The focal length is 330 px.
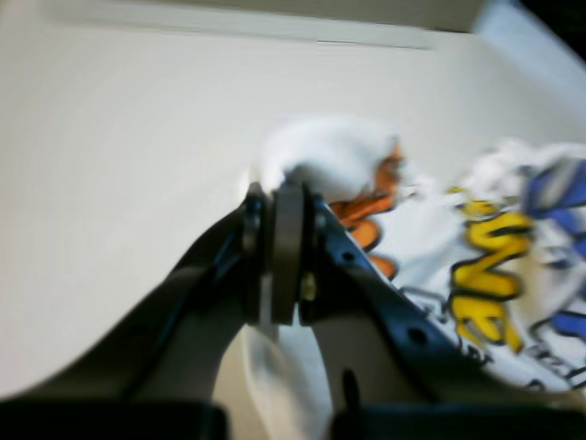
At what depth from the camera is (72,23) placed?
34.7 centimetres

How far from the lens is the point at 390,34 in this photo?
49.3cm

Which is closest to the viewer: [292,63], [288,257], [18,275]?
[288,257]

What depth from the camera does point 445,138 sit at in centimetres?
39.2

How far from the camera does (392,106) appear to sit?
40.5 centimetres

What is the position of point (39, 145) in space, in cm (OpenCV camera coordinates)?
(-20.6, -6.0, 26.3)

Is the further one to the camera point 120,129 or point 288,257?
point 120,129

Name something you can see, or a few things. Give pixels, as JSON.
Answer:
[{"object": "white cotton t-shirt", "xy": [499, 287]}]

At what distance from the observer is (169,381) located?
0.058 meters

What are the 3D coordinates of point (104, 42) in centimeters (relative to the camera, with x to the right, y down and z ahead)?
(-19.9, -18.6, 34.3)

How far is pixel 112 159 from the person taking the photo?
271 mm

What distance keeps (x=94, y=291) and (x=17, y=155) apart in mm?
137

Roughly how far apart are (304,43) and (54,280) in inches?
15.32

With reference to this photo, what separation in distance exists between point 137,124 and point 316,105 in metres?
0.188

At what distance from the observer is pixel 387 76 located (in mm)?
441

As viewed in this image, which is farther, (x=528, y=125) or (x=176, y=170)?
(x=528, y=125)

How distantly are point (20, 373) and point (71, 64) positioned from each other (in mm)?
282

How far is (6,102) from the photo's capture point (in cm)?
27.8
